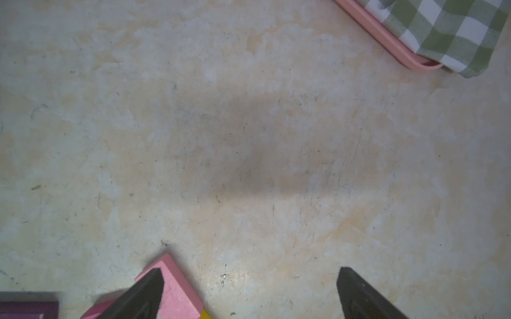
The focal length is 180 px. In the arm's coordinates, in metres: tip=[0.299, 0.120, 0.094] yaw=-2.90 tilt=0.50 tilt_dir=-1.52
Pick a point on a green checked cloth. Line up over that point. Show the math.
Green checked cloth: pixel (449, 31)
Where the gripper would land: (245, 224)
Gap right in the image ≈ 0.208 m
Gap up in the image ≈ 0.185 m
Image right, in the arm's axes = (cos(yaw), sin(yaw)) = (cos(-2.90), sin(-2.90)) = (-0.971, -0.239)
Image up, in the arm's axes = (-sin(yaw), cos(yaw)) = (0.239, -0.971)
Move = gap right · image right + gap up · image up = 0.208 · (-0.971, -0.239) + 0.185 · (0.239, -0.971) = (-0.158, -0.229) m
Goal = tip + move = (0.299, 0.120) + (-0.158, -0.229) = (0.141, -0.109) m
Length of the move = √((-0.158)² + (-0.229)²) = 0.278 m
Lined up before the move (within 0.02 m)? 0.278 ≥ 0.02, so no
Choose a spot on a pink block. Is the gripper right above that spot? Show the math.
Pink block: pixel (181, 305)
Where the gripper would land: (245, 224)
Gap right in the image ≈ -0.056 m
Gap up in the image ≈ -0.059 m
Image right, in the arm's axes = (cos(yaw), sin(yaw)) = (cos(-2.90), sin(-2.90)) = (-0.971, -0.239)
Image up, in the arm's axes = (-sin(yaw), cos(yaw)) = (0.239, -0.971)
Move = gap right · image right + gap up · image up = -0.056 · (-0.971, -0.239) + (-0.059) · (0.239, -0.971) = (0.040, 0.071) m
Goal = tip + move = (0.299, 0.120) + (0.040, 0.071) = (0.339, 0.191) m
Length of the move = √(0.040² + 0.071²) = 0.081 m
Lined up (within 0.02 m)? 0.081 ≥ 0.02, so no
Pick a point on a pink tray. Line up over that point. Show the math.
Pink tray: pixel (416, 62)
Where the gripper would land: (245, 224)
Gap right in the image ≈ 0.173 m
Gap up in the image ≈ 0.154 m
Image right, in the arm's axes = (cos(yaw), sin(yaw)) = (cos(-2.90), sin(-2.90)) = (-0.971, -0.239)
Image up, in the arm's axes = (-sin(yaw), cos(yaw)) = (0.239, -0.971)
Move = gap right · image right + gap up · image up = 0.173 · (-0.971, -0.239) + 0.154 · (0.239, -0.971) = (-0.131, -0.191) m
Goal = tip + move = (0.299, 0.120) + (-0.131, -0.191) = (0.168, -0.071) m
Length of the move = √((-0.131)² + (-0.191)²) = 0.232 m
Lined up before the move (within 0.02 m)? 0.232 ≥ 0.02, so no
